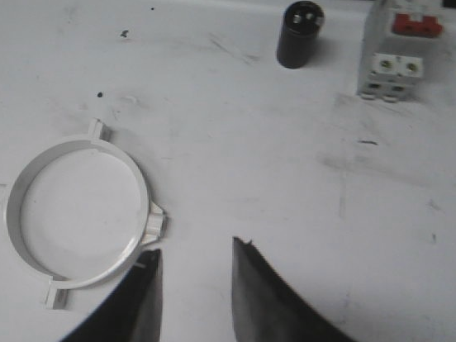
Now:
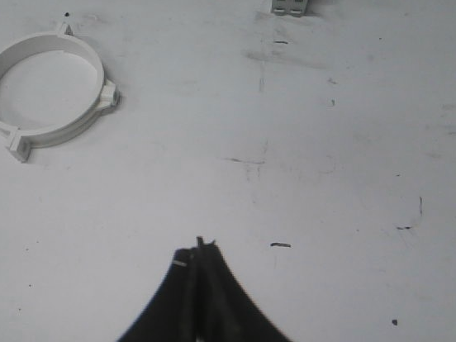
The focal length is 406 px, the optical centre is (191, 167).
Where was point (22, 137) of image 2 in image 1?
[58, 290]
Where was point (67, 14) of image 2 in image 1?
[100, 94]
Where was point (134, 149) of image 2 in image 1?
[187, 297]
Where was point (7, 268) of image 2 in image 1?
out of view
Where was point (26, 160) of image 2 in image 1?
[64, 307]
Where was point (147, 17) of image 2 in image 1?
[197, 100]
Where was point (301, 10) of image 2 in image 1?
[399, 97]
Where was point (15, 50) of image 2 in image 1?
[42, 157]
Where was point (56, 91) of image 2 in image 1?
[93, 208]
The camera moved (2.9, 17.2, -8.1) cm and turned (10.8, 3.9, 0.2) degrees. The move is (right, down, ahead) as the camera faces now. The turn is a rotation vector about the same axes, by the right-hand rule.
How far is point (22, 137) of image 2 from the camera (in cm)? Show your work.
Match in image 1: (58, 290)
Lens distortion: small
Corrected for the turn = (58, 290) rotated by (-10.8, -3.9, -0.2) degrees = (15, 385)
Disparity in y = 385 - 137 = 248 px
Pixels from centre = 385 - 167 = 218 px
Depth = (focal length × move down - pixels from centre × move ahead) / disparity = (406 × 17.2 - 218 × (-8.1)) / 248 = (6983.2 - (-1765.8)) / 248 = 8749 / 248 = 35.3 cm
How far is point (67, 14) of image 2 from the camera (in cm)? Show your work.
Match in image 1: (100, 94)
Lens distortion: small
Corrected for the turn = (100, 94) rotated by (-10.8, -3.9, -0.2) degrees = (72, 171)
Disparity in y = 171 - 14 = 157 px
Pixels from centre = 171 - 167 = 4 px
Depth = (focal length × move down - pixels from centre × move ahead) / disparity = (406 × 17.2 - 4 × (-8.1)) / 157 = (6983.2 - (-32.4)) / 157 = 7015.6 / 157 = 44.7 cm
